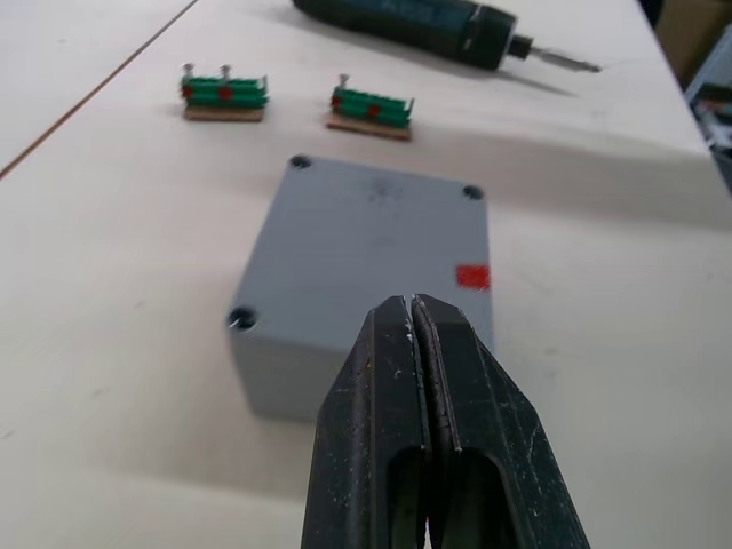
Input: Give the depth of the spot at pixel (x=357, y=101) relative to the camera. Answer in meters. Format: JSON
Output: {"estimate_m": 0.262}
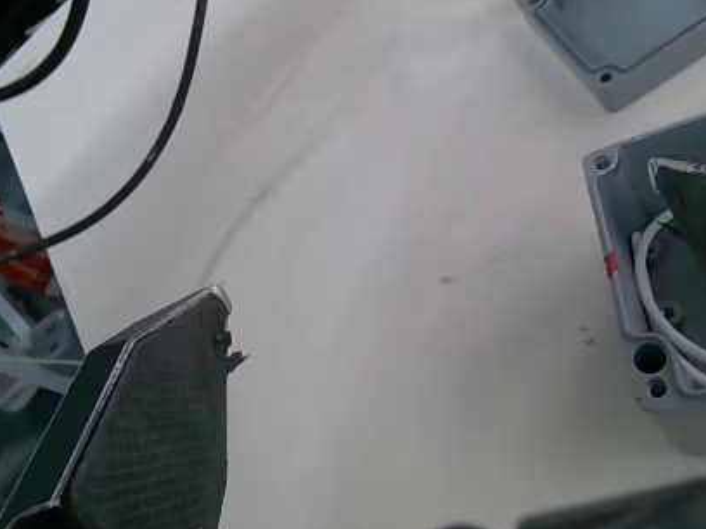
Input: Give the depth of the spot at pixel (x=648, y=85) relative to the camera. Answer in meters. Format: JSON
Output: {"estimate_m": 0.236}
